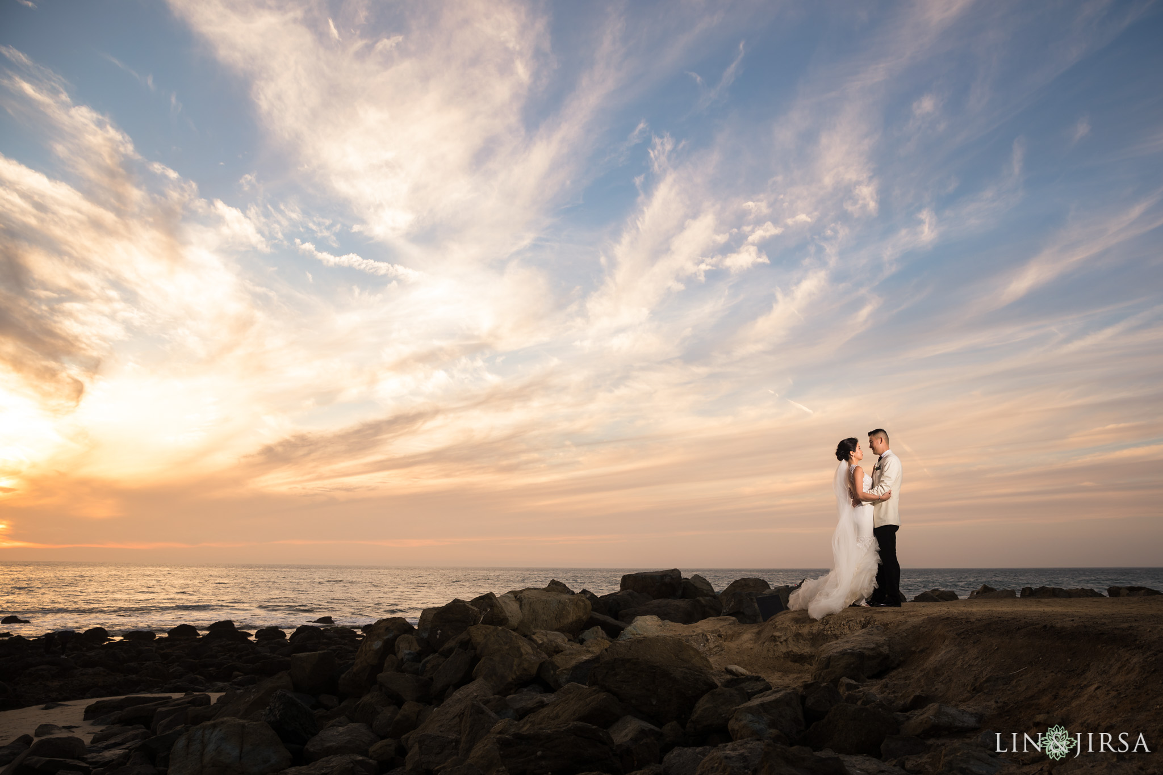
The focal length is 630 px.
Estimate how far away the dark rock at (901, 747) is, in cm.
479.3
